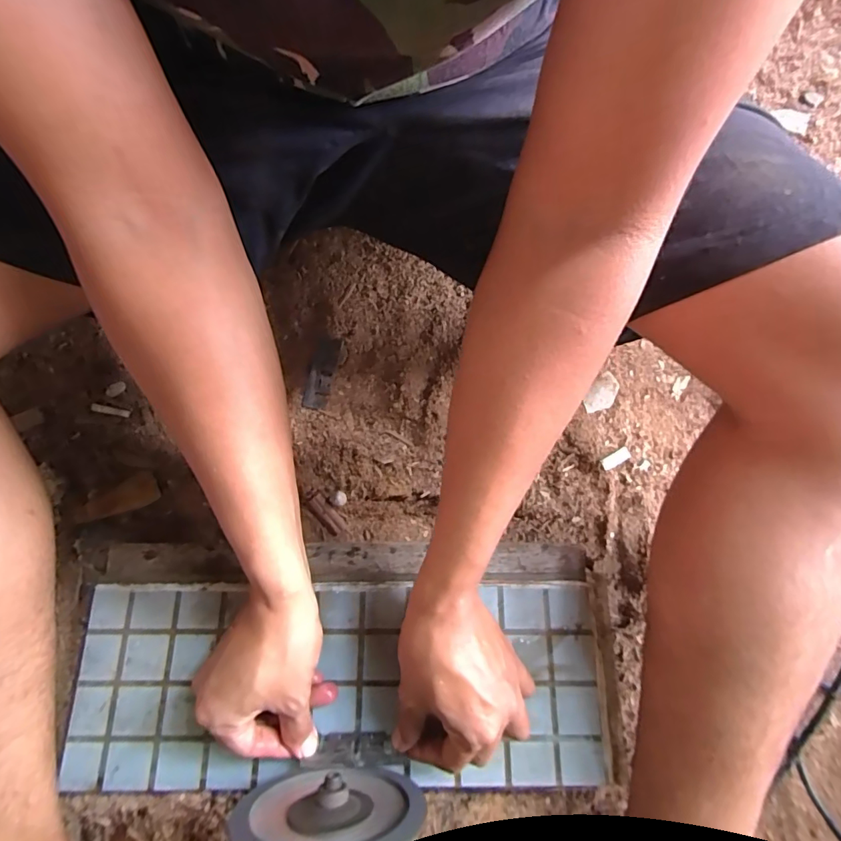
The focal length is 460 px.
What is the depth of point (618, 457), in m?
0.470
